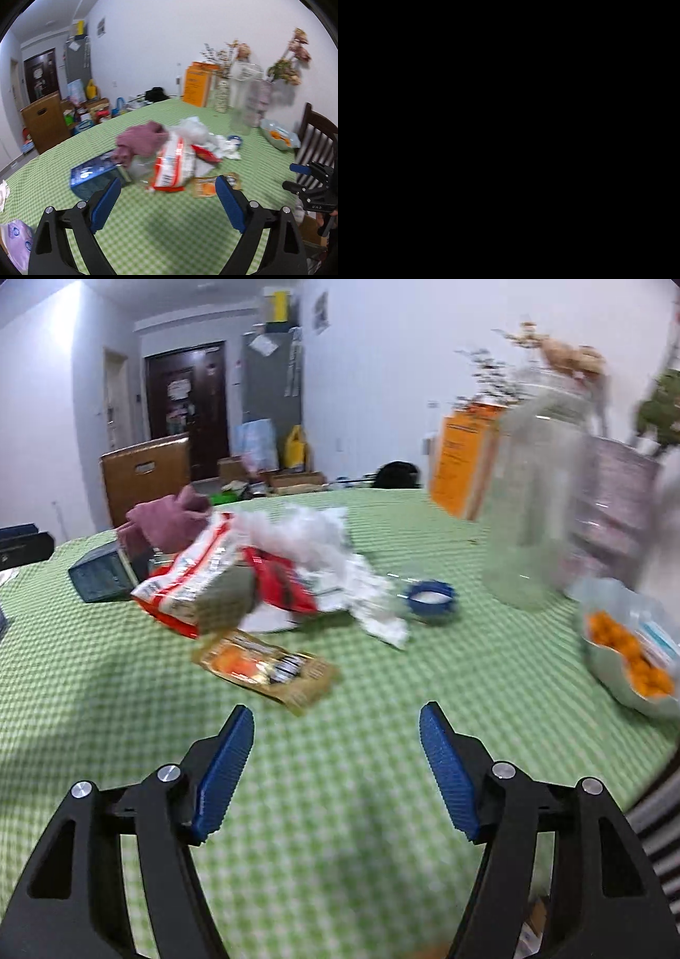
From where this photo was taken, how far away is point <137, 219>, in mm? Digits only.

214

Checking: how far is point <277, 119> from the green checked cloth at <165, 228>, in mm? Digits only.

746

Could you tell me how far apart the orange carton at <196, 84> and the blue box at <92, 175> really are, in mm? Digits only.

681

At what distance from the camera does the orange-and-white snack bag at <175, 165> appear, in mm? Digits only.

265

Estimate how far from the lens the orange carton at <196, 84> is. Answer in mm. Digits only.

692

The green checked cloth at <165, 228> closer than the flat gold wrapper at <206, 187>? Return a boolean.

True

